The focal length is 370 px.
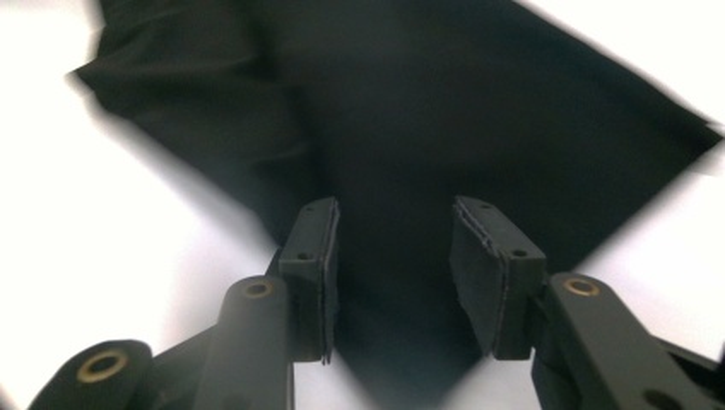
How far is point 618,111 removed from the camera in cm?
18.4

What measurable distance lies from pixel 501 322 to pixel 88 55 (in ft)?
0.891

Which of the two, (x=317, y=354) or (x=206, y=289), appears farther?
(x=206, y=289)

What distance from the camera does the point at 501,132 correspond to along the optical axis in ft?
0.606

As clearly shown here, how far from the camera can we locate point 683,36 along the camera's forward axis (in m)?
0.189

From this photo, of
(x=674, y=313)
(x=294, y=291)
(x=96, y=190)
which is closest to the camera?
(x=294, y=291)

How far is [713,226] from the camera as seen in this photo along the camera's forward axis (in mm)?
161

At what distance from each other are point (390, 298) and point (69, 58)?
24.0cm

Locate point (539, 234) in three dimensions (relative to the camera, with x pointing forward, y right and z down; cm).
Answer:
(16.6, 8.0, 1.4)

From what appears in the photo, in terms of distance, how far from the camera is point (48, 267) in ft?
0.551

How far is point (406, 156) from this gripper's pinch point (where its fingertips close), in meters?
0.076

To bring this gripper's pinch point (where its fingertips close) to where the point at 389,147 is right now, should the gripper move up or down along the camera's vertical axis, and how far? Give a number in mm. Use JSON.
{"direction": "up", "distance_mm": 34}

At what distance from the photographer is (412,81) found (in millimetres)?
200

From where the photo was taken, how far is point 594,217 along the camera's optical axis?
6.53 inches

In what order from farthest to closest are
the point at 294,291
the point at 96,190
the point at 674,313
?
the point at 96,190
the point at 674,313
the point at 294,291

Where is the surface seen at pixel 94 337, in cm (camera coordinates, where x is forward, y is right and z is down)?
(15.6, -11.3, 5.6)

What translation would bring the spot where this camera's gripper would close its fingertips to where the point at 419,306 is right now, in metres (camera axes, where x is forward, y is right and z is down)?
(0.041, 0.015, 0.036)

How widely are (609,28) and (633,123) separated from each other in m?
0.057

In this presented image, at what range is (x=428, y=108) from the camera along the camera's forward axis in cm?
19.2

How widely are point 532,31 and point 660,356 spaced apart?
19.8 centimetres

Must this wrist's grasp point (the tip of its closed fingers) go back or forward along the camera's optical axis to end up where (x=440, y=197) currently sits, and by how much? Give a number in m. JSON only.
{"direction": "forward", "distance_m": 0.061}

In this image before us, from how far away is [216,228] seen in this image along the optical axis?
0.172m

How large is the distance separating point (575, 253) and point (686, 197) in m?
0.059

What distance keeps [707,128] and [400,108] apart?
0.462 ft

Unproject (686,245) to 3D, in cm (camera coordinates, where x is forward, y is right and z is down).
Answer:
(15.8, 13.9, 1.8)

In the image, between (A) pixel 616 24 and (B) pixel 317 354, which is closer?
(B) pixel 317 354

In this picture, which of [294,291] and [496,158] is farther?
[496,158]
